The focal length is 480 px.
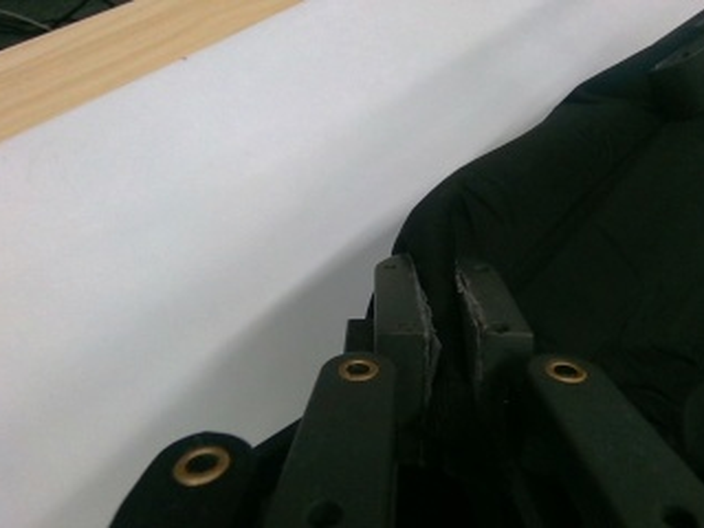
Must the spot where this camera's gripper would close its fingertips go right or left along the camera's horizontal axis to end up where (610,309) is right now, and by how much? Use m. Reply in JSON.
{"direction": "right", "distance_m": 0.075}

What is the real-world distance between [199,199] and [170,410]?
0.10 m

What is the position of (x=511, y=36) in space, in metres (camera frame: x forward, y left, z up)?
(0.305, -0.105, 0.150)

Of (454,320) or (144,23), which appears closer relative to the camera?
(454,320)

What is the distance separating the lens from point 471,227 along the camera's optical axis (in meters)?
0.15

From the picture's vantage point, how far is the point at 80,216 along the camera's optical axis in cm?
21.6

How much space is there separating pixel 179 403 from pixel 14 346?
66 mm

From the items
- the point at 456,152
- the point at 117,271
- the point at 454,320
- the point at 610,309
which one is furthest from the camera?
the point at 456,152

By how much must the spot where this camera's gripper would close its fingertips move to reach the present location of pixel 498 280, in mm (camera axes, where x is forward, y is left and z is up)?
(-11, -13, 4)

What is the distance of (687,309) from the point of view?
0.17 m

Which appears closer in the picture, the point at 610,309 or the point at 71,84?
the point at 610,309

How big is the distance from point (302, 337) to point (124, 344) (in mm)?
66

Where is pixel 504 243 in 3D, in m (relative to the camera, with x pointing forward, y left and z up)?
(0.160, -0.053, 0.007)

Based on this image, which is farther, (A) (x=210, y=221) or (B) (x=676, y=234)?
(A) (x=210, y=221)

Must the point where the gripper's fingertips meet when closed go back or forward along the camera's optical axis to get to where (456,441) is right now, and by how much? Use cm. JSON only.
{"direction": "back", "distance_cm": 2.9}

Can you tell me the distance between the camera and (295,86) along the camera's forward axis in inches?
10.53

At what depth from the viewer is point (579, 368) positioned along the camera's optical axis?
69 mm

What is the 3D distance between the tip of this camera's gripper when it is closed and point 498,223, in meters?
0.06

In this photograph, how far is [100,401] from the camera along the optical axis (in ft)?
0.57

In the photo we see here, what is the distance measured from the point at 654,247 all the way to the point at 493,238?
7.2cm

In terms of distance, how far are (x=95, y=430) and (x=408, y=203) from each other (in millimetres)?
154

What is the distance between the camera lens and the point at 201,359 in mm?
184

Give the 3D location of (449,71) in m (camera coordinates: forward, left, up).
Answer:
(0.282, -0.059, 0.115)

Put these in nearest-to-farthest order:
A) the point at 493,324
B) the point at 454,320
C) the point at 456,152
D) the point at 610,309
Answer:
the point at 493,324, the point at 454,320, the point at 610,309, the point at 456,152

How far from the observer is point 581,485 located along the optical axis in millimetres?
50

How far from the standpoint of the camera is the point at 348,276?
0.20 metres

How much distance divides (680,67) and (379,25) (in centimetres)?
19.2
